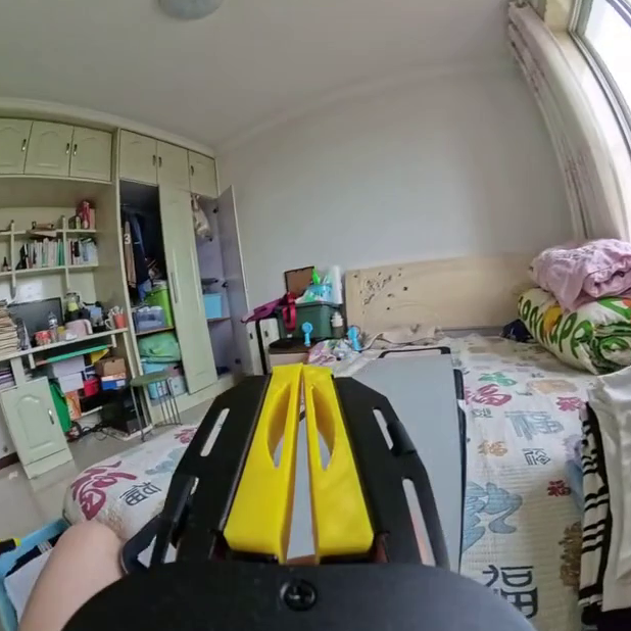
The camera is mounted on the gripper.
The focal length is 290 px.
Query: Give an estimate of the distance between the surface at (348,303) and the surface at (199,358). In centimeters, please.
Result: approx. 275.4 centimeters
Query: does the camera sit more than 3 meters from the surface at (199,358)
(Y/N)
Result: Y
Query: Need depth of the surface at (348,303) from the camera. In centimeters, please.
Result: approx. 440.8 centimeters
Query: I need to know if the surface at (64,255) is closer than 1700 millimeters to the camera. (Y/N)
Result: N
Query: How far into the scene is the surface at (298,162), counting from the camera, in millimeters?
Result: approx. 4765 millimeters
